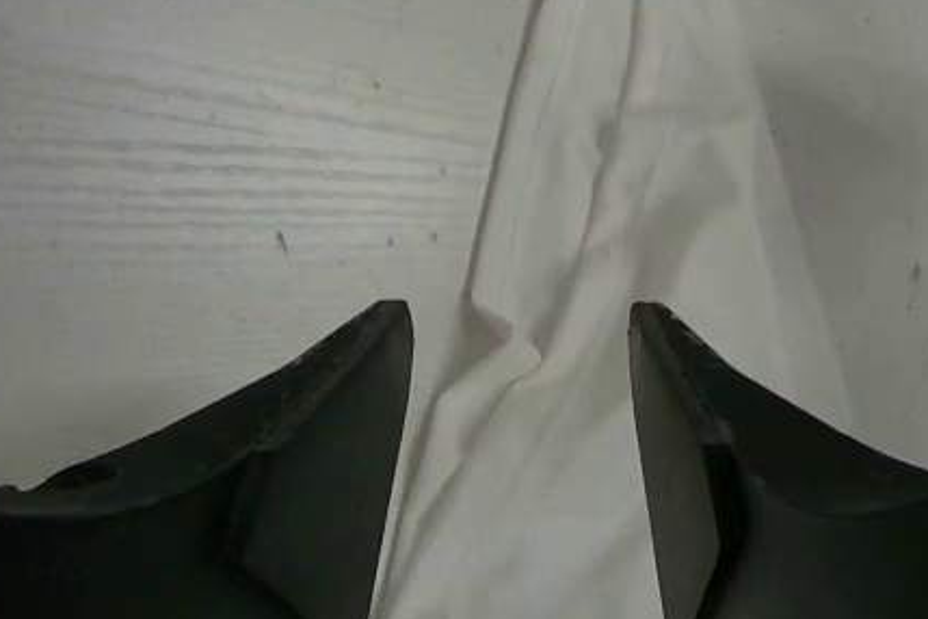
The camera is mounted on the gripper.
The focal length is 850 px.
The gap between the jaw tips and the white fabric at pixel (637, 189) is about 144 mm.
